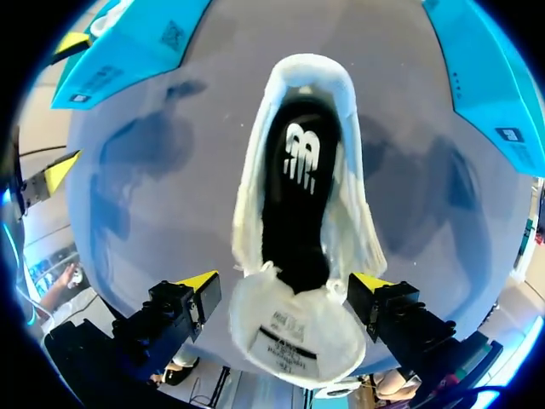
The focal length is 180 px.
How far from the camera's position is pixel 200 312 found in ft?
0.258

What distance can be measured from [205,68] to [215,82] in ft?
0.107

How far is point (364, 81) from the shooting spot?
0.513ft

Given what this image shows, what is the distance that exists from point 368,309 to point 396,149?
0.598 feet

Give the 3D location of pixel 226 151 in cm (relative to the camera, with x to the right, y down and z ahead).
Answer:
(-6.7, -6.7, 19.1)

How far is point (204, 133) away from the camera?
187 millimetres

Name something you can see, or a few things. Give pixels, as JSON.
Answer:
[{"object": "insole", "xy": [297, 196]}]

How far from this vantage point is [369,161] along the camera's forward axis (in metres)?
0.182

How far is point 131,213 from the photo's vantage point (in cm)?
22.5

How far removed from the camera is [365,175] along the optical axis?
186 millimetres

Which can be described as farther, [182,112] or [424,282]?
[424,282]

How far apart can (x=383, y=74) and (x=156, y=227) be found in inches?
15.13

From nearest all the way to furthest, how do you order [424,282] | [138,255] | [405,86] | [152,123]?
[405,86] → [152,123] → [424,282] → [138,255]

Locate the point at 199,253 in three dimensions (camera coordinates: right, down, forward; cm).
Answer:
(-12.1, 6.2, 22.9)

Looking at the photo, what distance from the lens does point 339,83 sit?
0.221ft

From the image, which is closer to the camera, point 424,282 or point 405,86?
point 405,86

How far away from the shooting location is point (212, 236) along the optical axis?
22.0 cm

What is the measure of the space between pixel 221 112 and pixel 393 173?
0.707ft
